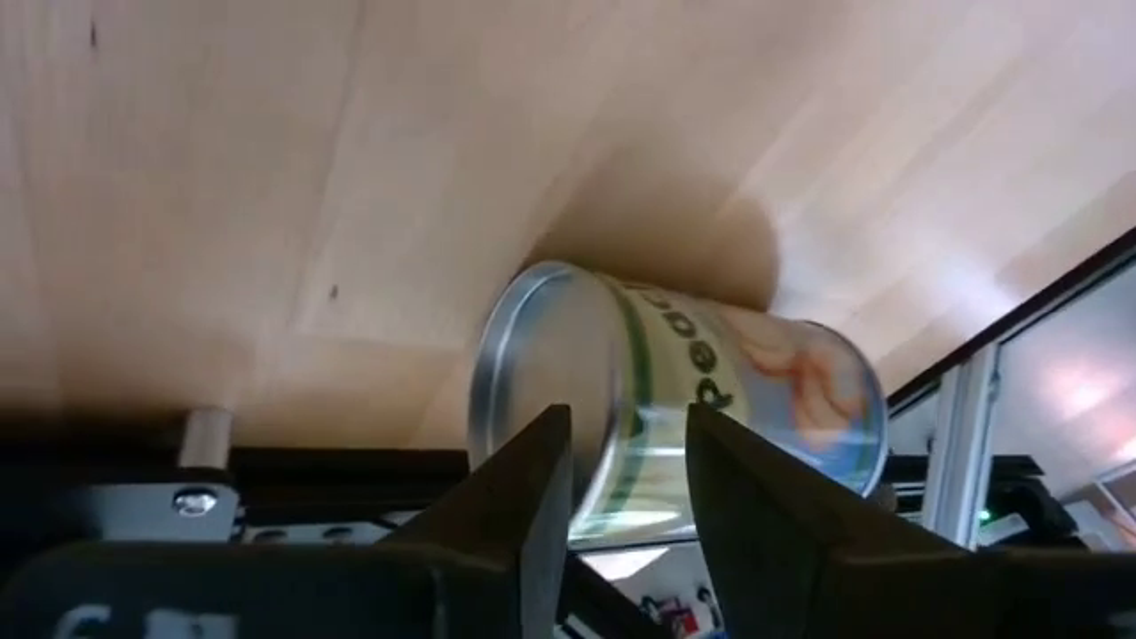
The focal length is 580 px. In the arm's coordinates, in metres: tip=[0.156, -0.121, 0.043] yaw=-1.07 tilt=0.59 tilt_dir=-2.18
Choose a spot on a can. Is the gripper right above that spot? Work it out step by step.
Can: pixel (613, 347)
Going straight down, the gripper lands at: (602, 367)
Error right in the picture ~ 0.003 m
Error up in the picture ~ 0.001 m
Picture right, in the arm's axes = (cos(yaw), sin(yaw)) = (cos(-1.07), sin(-1.07)) = (0.480, -0.877)
Picture up, in the arm's axes = (-sin(yaw), cos(yaw)) = (0.877, 0.480)
Move = error right * picture right + error up * picture up = 0.003 * (0.480, -0.877) + 0.001 * (0.877, 0.480) = (0.002, -0.002) m
New position = tip + move = (0.156, -0.121) + (0.002, -0.002) = (0.158, -0.123) m
Distance to move = sqrt(0.002**2 + (-0.002)**2) = 0.003 m
Lined up (within 0.02 m)? 0.003 < 0.02, so yes
